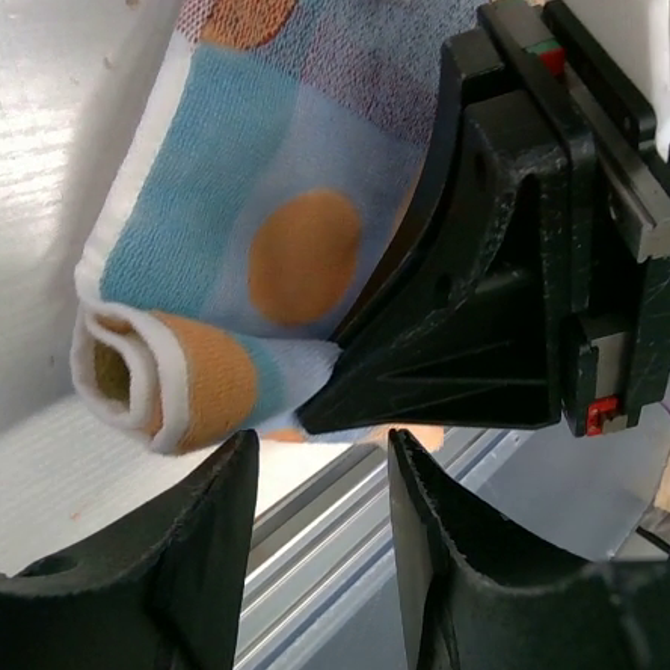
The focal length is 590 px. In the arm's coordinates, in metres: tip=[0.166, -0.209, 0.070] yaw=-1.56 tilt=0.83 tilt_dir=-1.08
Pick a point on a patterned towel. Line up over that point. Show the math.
Patterned towel: at (258, 199)
Going straight down, the gripper lands at: (273, 400)
Error right in the image: about 0.023 m (as if seen from straight overhead; perspective puts the point's pixel left of the landing spot)
Error up in the image: about 0.044 m
Image right, in the arm's axes = (cos(yaw), sin(yaw)) = (cos(-1.56), sin(-1.56)) = (0.011, -1.000)
Image up, in the arm's axes = (-sin(yaw), cos(yaw)) = (1.000, 0.011)
Move = error right * image right + error up * image up = 0.023 * (0.011, -1.000) + 0.044 * (1.000, 0.011) = (0.044, -0.023) m
Goal = tip + move = (0.166, -0.209) + (0.044, -0.023) = (0.210, -0.232) m
Distance to move = sqrt(0.044^2 + (-0.023)^2) = 0.050 m
Already lined up (within 0.02 m)? 0.050 >= 0.02, so no
